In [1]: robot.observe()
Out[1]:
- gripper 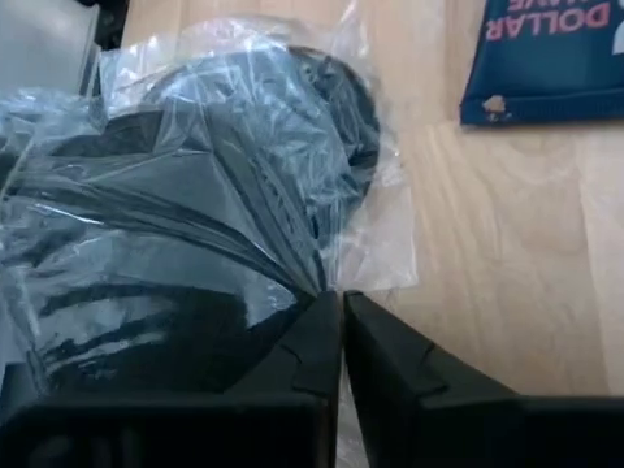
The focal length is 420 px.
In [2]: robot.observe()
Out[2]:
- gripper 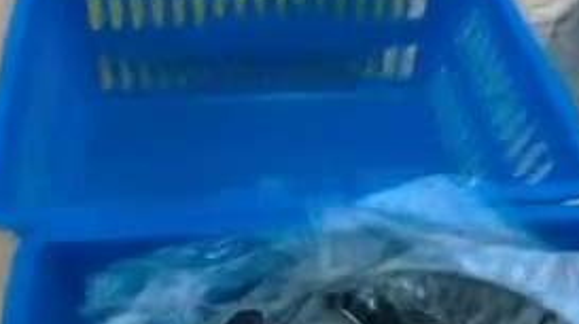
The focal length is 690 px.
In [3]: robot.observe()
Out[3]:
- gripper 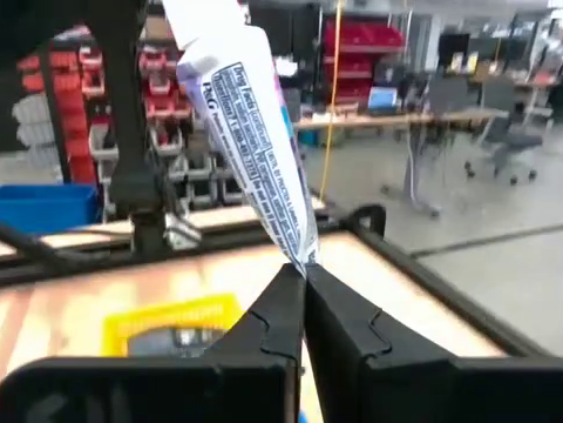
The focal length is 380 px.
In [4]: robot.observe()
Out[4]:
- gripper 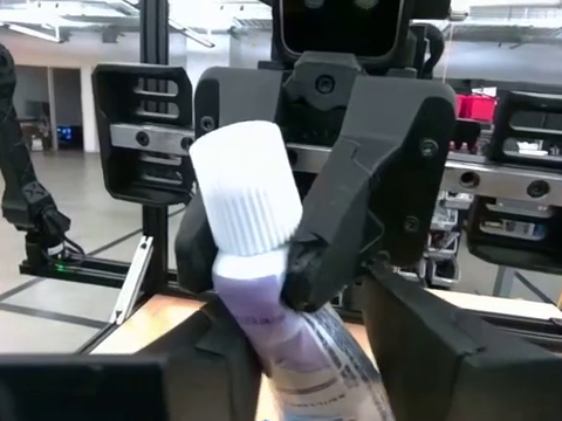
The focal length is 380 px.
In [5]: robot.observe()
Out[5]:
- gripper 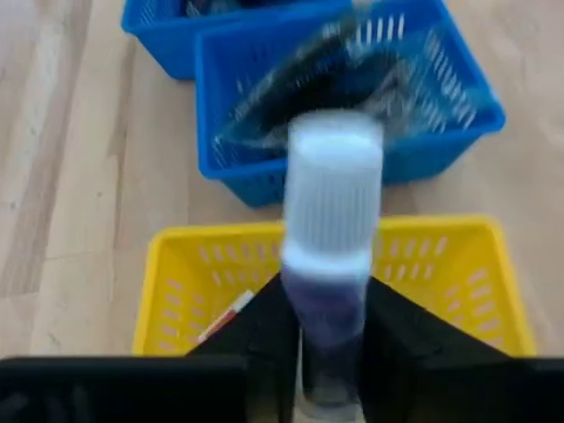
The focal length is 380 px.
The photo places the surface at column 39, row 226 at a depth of twenty-five centimetres.
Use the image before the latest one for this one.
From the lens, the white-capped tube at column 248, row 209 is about six centimetres away.
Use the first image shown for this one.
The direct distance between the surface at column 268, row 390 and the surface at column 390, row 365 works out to two centimetres.
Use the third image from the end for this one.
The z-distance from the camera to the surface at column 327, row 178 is three hundred seventy-nine centimetres.
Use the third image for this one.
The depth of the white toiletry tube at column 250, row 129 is ten centimetres.
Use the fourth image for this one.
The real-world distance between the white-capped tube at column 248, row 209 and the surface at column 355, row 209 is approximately three centimetres.
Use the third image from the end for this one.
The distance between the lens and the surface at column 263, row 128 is ten centimetres.
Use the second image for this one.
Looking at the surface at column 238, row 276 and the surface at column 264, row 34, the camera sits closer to the surface at column 238, row 276.
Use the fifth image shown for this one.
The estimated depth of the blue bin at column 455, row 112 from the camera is twenty centimetres.
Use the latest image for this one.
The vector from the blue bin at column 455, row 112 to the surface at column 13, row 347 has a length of twenty-eight centimetres.
